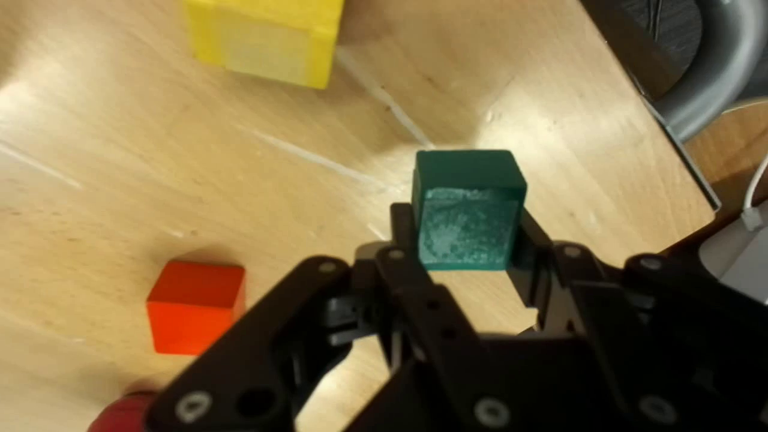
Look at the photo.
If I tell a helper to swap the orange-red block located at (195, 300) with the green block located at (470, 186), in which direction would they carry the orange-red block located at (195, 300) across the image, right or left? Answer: right
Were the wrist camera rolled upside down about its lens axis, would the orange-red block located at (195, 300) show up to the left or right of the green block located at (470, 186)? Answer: right
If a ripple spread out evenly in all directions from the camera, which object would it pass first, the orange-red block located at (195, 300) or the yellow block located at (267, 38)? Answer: the yellow block
